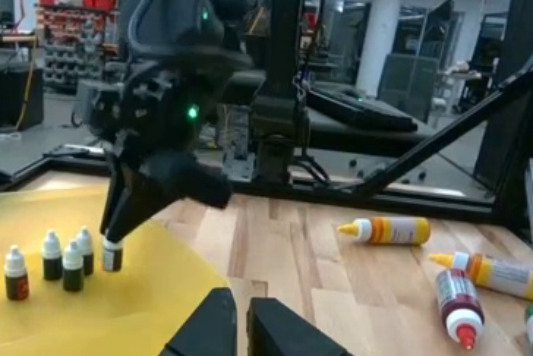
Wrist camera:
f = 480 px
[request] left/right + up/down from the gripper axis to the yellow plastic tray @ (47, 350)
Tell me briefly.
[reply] Go 11.1 centimeters to the left and 12.3 centimeters down.
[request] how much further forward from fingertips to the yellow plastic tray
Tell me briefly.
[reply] Approx. 16.3 centimeters.
